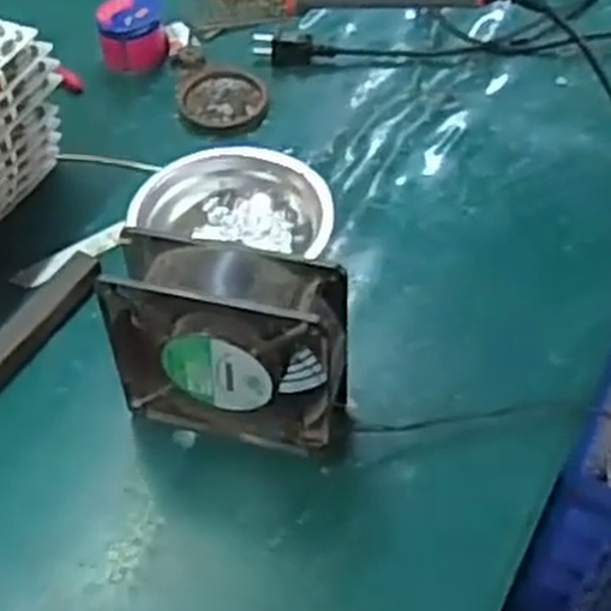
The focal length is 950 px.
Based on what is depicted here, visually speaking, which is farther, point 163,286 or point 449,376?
point 449,376

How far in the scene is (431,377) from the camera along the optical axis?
0.568 m

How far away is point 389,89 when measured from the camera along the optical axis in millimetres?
734

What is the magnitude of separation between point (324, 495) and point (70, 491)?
0.143 metres

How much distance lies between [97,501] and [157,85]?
0.352m

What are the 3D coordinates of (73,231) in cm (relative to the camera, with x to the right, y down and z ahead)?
(-16.2, -5.2, 65.0)

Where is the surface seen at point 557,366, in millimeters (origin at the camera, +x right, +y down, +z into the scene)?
(137, 33, 554)

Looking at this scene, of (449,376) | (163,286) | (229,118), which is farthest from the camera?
(229,118)

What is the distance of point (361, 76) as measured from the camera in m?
0.747

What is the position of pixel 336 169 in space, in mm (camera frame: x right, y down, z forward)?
(21, -97, 684)

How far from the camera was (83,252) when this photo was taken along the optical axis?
614 mm

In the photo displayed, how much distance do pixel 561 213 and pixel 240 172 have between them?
0.207 meters

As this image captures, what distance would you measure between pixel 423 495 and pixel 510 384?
0.087 m

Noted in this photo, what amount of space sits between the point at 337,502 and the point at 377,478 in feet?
0.081

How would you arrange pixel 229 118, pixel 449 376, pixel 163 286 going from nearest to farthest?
pixel 163 286
pixel 449 376
pixel 229 118

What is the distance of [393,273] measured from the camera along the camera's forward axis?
62.9 cm

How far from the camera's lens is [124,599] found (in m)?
0.491

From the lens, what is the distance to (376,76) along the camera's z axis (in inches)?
29.25

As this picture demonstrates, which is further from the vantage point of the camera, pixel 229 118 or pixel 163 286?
pixel 229 118

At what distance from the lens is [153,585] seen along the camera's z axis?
19.47 inches

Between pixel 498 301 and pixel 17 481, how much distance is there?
30.3cm

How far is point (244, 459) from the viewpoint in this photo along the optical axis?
1.755ft
